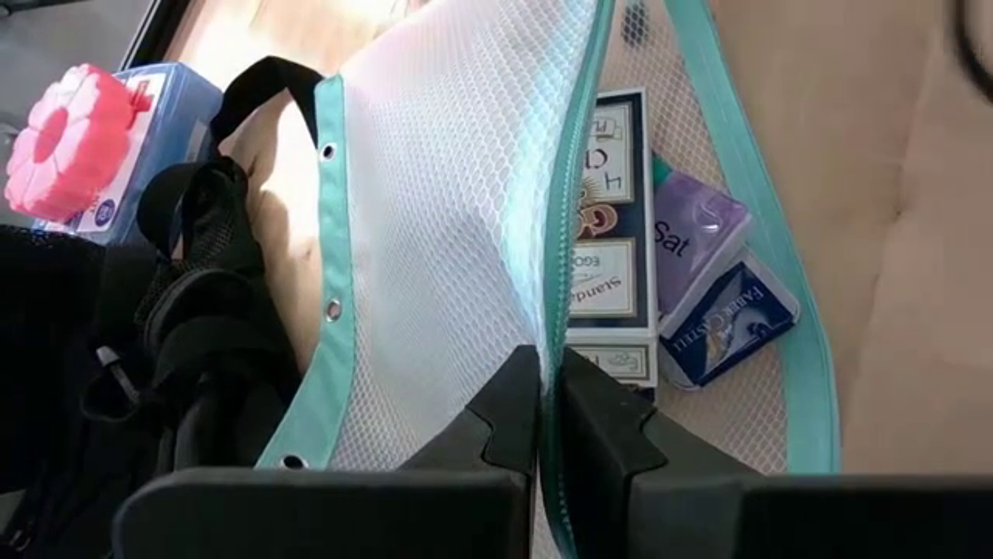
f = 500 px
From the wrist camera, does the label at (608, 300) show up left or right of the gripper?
right
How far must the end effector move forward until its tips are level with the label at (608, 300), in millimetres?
67 mm
